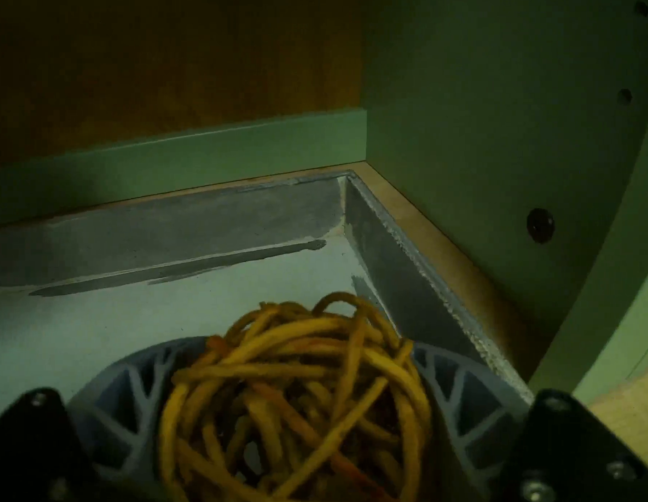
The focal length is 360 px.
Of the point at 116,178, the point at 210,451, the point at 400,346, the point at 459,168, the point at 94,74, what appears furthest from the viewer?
the point at 116,178

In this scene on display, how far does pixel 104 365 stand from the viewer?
164 millimetres

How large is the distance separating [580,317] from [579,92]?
89 mm

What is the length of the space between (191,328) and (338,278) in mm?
90

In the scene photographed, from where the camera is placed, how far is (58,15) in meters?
0.23

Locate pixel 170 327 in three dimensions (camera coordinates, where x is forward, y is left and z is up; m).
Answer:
(0.184, 0.083, -0.042)

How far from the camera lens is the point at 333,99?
0.34 metres

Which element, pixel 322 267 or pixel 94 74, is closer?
pixel 322 267

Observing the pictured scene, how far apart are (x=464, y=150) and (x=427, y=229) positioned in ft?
0.22

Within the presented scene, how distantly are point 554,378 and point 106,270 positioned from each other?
24.9 cm

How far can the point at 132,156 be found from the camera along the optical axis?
0.29 meters

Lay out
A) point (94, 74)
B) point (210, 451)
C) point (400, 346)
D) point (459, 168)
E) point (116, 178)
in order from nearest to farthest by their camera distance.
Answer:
point (210, 451) < point (400, 346) < point (459, 168) < point (94, 74) < point (116, 178)

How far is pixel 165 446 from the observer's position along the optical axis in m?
0.07

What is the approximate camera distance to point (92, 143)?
0.957ft

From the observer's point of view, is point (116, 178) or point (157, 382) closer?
point (157, 382)

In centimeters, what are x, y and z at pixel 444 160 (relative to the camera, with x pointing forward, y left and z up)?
(23.6, -8.2, 6.0)

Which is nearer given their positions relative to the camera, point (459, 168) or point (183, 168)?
point (459, 168)

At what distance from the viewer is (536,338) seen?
0.18 metres

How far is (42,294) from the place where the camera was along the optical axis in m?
0.20

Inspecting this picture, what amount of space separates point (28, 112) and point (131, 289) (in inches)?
8.17

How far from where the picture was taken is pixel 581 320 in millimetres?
119

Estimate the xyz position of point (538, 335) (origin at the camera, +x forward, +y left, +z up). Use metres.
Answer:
(0.182, -0.114, -0.045)

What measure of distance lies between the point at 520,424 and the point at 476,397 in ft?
0.05
